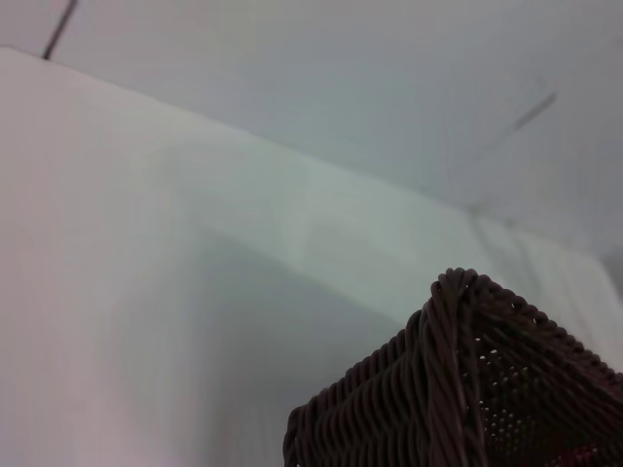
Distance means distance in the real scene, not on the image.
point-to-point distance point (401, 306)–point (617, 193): 35.3 cm.
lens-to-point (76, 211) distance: 33.7 cm.
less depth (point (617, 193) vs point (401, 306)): Point (401, 306).
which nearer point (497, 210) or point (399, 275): Point (399, 275).
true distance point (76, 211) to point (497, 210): 47.1 cm.
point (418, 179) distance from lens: 58.5 cm.
